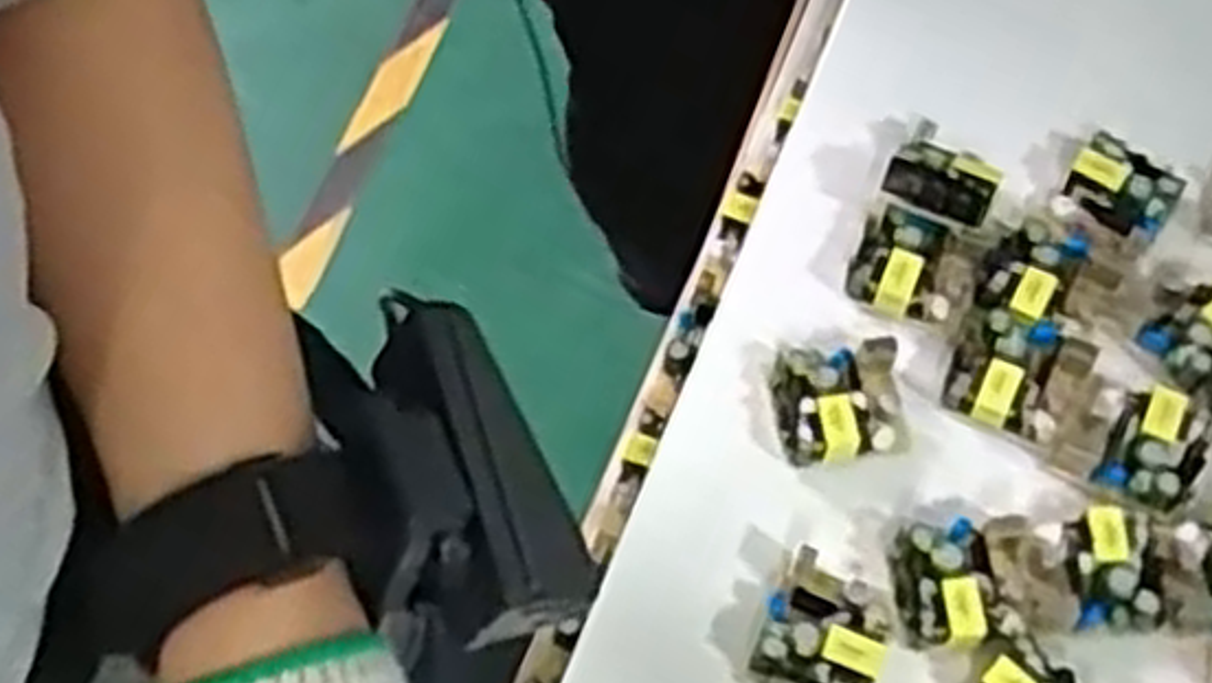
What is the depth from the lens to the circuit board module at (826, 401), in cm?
46.3
